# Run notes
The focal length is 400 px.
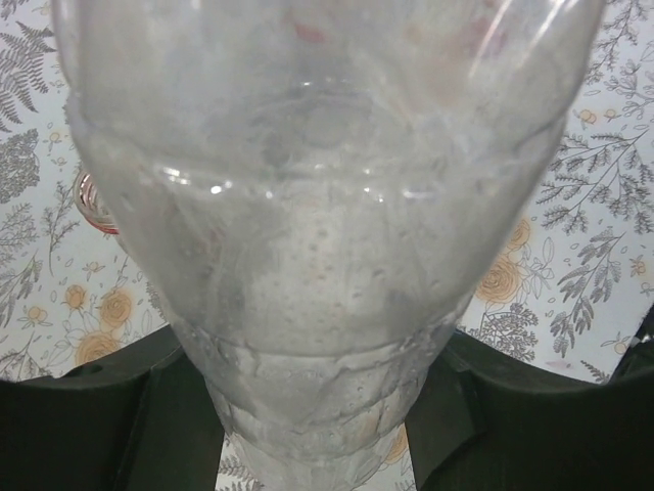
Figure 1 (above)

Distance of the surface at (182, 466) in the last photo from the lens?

approx. 8.4 cm

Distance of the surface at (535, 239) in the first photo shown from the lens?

approx. 31.6 cm

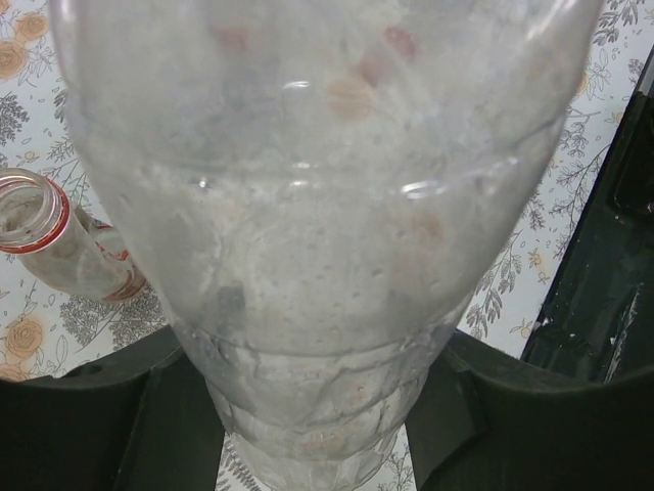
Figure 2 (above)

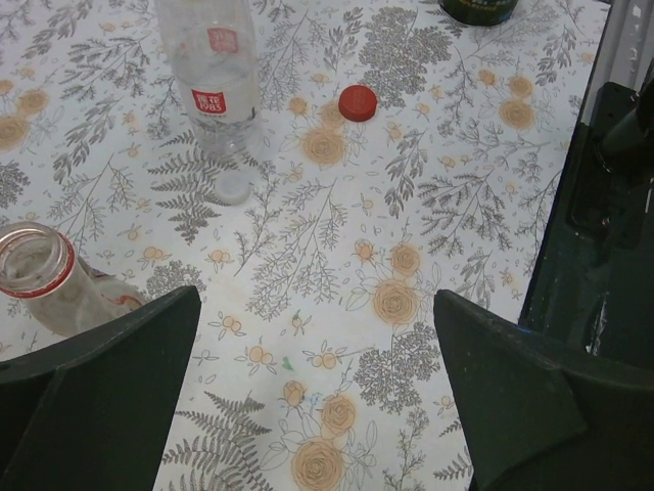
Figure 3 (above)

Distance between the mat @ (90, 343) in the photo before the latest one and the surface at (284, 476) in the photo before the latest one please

approx. 26.1 cm

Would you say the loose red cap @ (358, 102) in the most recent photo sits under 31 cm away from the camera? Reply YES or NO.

NO

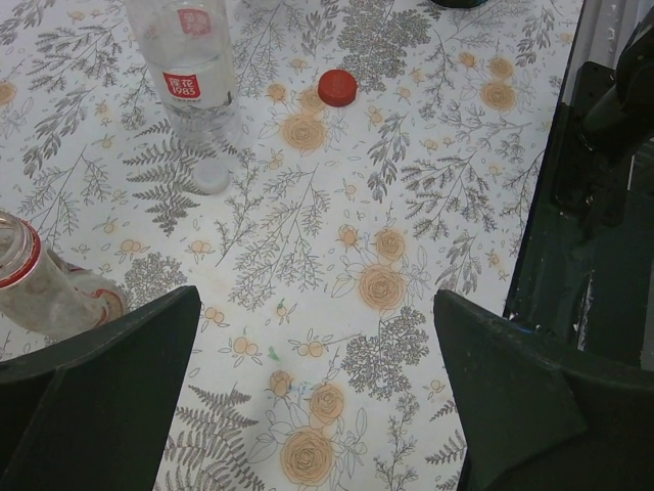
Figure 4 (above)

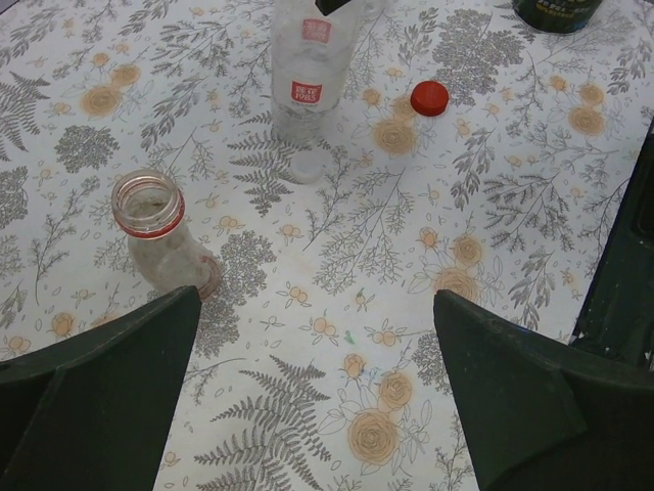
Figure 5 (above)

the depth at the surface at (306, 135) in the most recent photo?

approx. 40.0 cm

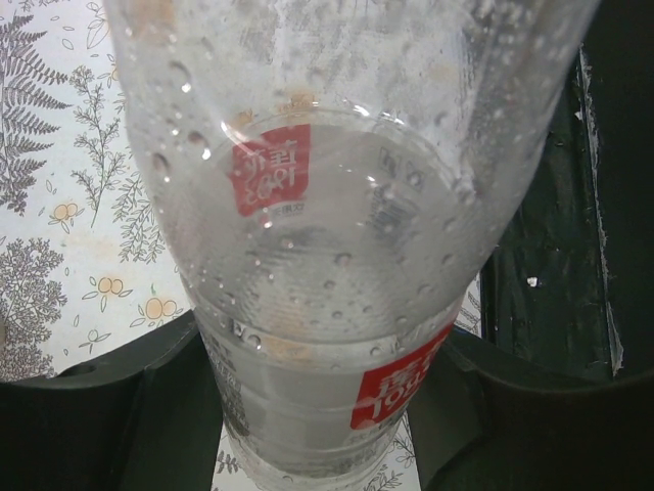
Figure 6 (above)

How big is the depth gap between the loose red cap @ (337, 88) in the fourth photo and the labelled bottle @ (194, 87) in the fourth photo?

approx. 11.1 cm

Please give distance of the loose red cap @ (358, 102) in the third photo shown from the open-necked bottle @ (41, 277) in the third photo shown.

approx. 32.6 cm

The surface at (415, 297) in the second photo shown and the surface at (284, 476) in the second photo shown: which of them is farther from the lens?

the surface at (284, 476) in the second photo shown

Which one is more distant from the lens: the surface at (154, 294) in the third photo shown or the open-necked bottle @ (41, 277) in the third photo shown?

the surface at (154, 294) in the third photo shown

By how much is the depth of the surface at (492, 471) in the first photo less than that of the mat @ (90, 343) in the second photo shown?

24.1 cm

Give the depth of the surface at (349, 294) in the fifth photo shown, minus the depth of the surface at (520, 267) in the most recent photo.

12.4 cm

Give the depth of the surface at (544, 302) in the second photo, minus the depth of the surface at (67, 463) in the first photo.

28.7 cm

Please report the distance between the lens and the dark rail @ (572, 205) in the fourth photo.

approx. 39.1 cm

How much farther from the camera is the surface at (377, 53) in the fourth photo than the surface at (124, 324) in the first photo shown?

11.1 cm

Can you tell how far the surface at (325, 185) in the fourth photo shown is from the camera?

approx. 38.1 cm

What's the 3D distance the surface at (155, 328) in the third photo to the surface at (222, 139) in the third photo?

approx. 27.2 cm

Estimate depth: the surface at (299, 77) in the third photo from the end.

approx. 42.3 cm

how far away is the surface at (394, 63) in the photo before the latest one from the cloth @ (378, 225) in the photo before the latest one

approx. 20.6 cm

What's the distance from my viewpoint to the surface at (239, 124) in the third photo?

approx. 34.1 cm

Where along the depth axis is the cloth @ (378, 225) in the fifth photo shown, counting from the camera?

approx. 38.6 cm

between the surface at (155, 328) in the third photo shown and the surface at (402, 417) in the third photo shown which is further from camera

the surface at (402, 417) in the third photo shown

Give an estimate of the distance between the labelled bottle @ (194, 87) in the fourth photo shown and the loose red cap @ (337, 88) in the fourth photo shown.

approx. 16.3 cm

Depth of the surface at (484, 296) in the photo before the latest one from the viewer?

approx. 36.5 cm

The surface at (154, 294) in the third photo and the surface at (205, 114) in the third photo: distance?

approx. 15.8 cm

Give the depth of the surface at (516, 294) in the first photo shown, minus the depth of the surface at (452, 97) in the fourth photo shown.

-12.0 cm

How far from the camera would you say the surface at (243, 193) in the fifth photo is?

approx. 39.2 cm

